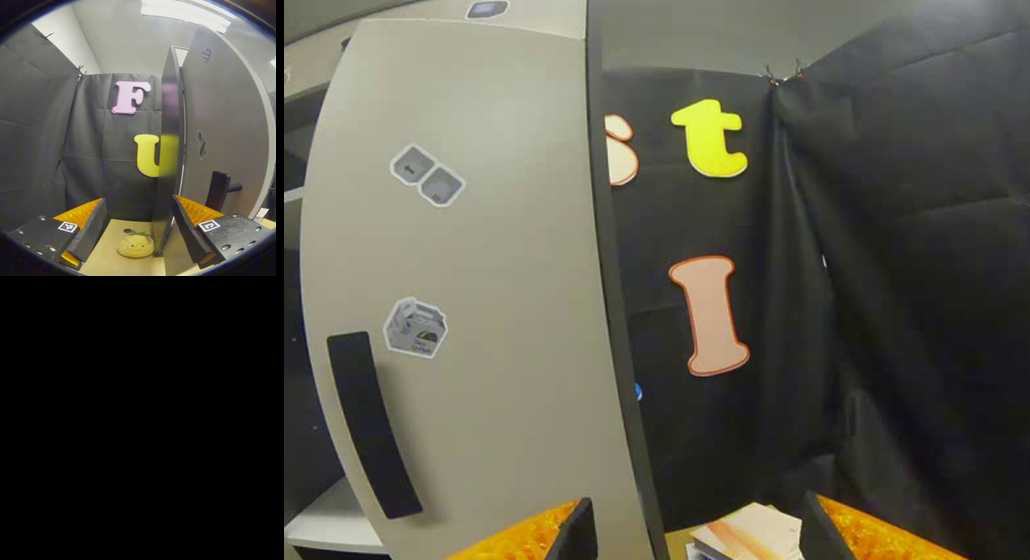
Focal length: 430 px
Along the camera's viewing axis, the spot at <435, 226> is 28.7 centimeters out.
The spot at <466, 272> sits 29.9 centimeters from the camera.
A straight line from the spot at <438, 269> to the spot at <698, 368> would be 69.5 centimeters long.
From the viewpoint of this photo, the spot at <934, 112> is 62.7 centimeters away.
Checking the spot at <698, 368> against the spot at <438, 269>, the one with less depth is the spot at <438, 269>.
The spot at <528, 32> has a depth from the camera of 33.6 centimeters.
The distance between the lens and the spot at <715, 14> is 116.4 centimeters.
